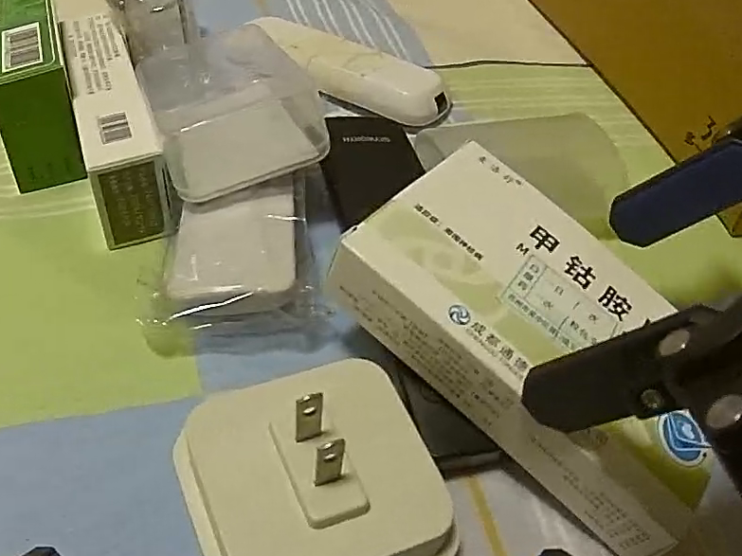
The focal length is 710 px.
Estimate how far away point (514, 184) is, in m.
0.21
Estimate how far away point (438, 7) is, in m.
0.37
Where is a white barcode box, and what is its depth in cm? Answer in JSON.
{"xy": [119, 139], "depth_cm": 22.6}
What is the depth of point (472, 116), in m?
0.30
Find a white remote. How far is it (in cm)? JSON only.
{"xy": [404, 92], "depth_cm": 28.8}
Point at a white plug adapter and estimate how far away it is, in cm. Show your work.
Location: (319, 507)
Opposite edges: (197, 537), (430, 459)
Size in the image = √((430 - 197)² + (537 - 459)²) = 246 px
Actual size ≈ 6.0 cm
Distance from the camera = focal length · actual size / size in the image = 710 · 6.0 / 246 = 17.3 cm
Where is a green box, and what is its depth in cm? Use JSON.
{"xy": [25, 66], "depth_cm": 22.9}
